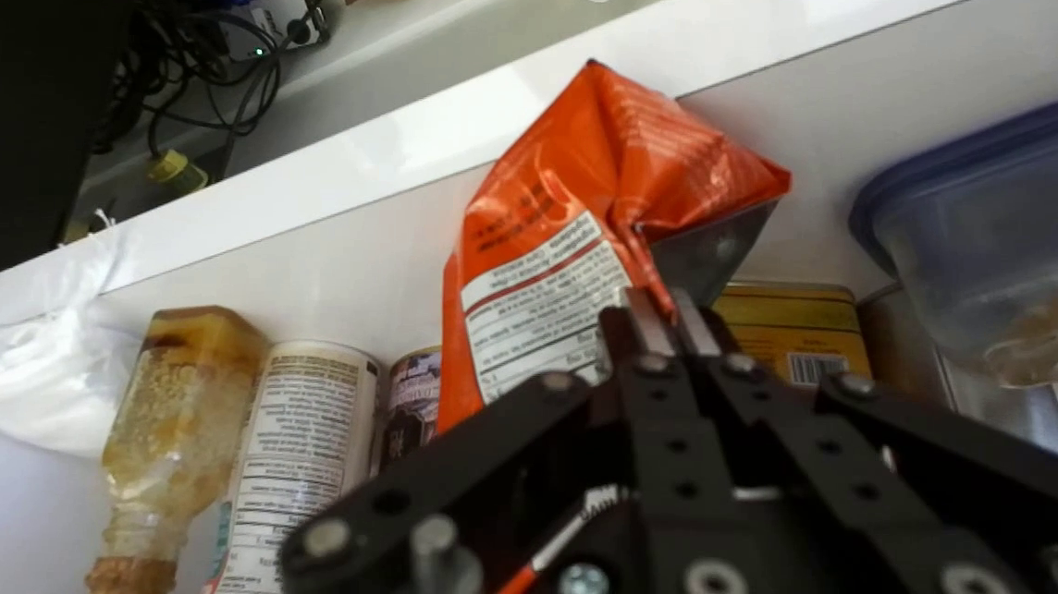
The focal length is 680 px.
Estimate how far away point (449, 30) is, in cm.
63.2
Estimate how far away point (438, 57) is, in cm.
62.4
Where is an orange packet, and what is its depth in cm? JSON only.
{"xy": [513, 205], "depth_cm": 18.2}
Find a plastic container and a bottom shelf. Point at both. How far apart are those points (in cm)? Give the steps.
Plastic container: at (1000, 253), depth ≈ 17.6 cm
Bottom shelf: at (398, 142), depth ≈ 23.0 cm
Offset in the image plane ≈ 17.1 cm
Depth offset = 23.0 - 17.6 = 5.4 cm
Total distance = √(offset in the image plane² + depth offset²) = √(17.1² + 5.4²) = 17.9 cm
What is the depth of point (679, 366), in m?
0.129
